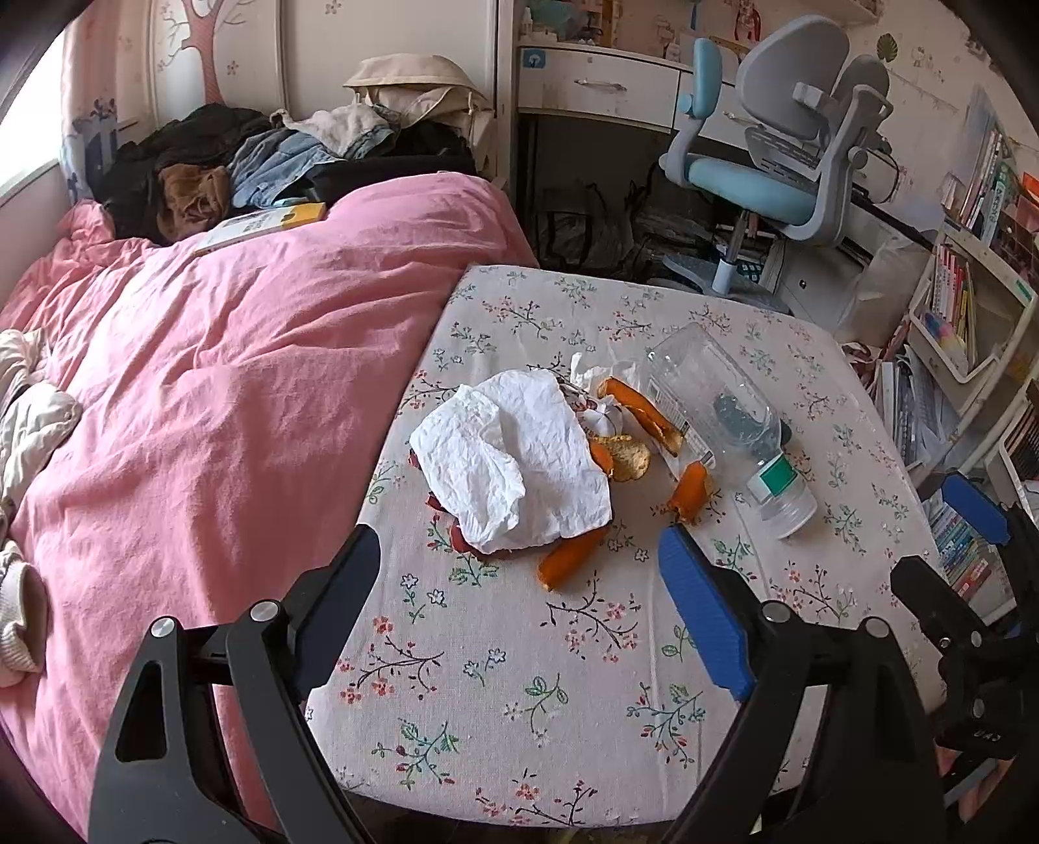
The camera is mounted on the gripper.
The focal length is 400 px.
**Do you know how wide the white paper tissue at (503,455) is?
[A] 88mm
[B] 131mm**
A

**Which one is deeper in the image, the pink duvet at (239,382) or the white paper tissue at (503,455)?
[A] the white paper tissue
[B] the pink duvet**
B

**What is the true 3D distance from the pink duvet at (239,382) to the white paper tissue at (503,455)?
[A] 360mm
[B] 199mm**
B

